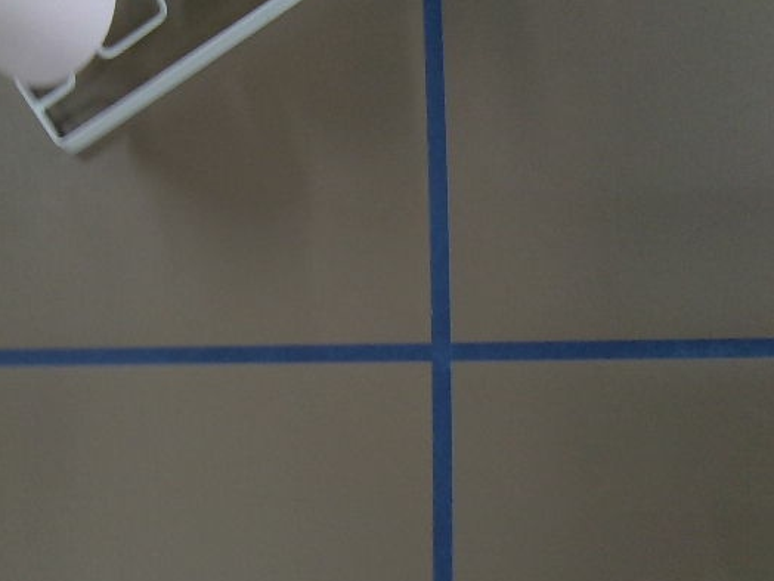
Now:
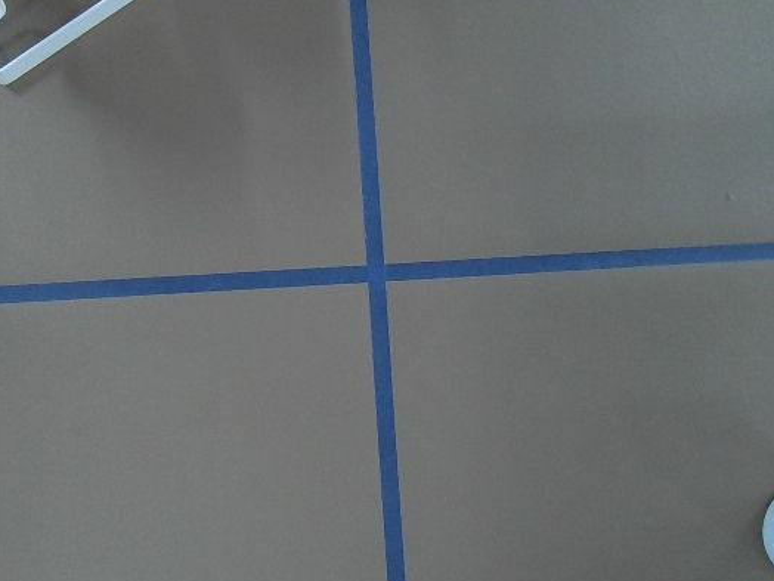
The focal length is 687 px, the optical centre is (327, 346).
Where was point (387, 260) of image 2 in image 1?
[454, 339]
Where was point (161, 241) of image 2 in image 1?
[218, 312]
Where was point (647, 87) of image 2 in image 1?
[756, 154]
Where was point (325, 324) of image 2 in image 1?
[384, 405]
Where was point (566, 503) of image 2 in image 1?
out of view
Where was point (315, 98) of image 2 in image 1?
[382, 165]
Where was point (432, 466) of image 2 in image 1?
[494, 566]
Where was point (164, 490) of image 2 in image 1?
[209, 570]
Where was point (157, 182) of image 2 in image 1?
[216, 251]
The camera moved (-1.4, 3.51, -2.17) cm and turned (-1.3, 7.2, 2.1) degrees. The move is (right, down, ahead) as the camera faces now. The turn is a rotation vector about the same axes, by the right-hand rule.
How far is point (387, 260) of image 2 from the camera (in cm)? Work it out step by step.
In image 1: (454, 339)
Lens distortion: small
Corrected for the turn = (454, 339) rotated by (1.3, -7.2, -2.1) degrees = (366, 321)
Disparity in y = 321 - 260 = 61 px
Pixels from centre = 321 - 346 = -25 px
Depth = (focal length · move down - pixels from centre · move ahead) / disparity = (687 · 3.51 - (-25) · (-2.17)) / 61 = (2411.37 - 54.25) / 61 = 2357.12 / 61 = 38.6 cm
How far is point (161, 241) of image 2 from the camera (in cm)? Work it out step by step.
In image 1: (218, 312)
Lens distortion: small
Corrected for the turn = (218, 312) rotated by (1.3, -7.2, -2.1) degrees = (125, 301)
Disparity in y = 301 - 241 = 60 px
Pixels from centre = 301 - 346 = -45 px
Depth = (focal length · move down - pixels from centre · move ahead) / disparity = (687 · 3.51 - (-45) · (-2.17)) / 60 = (2411.37 - 97.65) / 60 = 2313.72 / 60 = 38.6 cm
